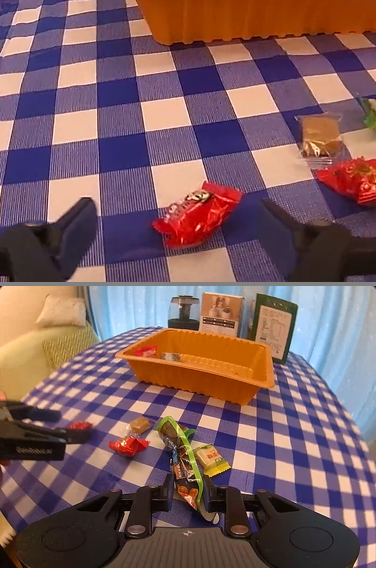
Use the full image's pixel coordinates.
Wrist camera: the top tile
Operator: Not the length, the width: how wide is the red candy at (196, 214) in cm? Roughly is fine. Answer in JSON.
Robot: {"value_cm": 2}
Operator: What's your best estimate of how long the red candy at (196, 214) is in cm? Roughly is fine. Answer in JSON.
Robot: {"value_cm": 4}
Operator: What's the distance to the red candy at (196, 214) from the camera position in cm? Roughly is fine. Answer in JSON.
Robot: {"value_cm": 17}
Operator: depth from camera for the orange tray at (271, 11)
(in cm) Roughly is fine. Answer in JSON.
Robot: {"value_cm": 27}
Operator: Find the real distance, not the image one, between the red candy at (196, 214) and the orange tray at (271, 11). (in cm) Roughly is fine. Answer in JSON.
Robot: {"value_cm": 17}
